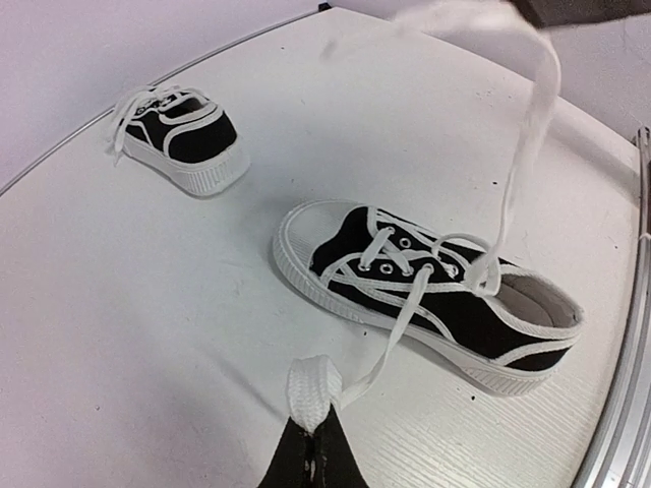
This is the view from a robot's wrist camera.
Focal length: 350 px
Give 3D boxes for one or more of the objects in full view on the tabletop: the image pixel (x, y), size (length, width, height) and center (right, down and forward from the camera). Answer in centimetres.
1. black and white sneaker: [360, 263]; [22.3, 8.0, 8.1]; [6.7, 2.9, 23.9] cm

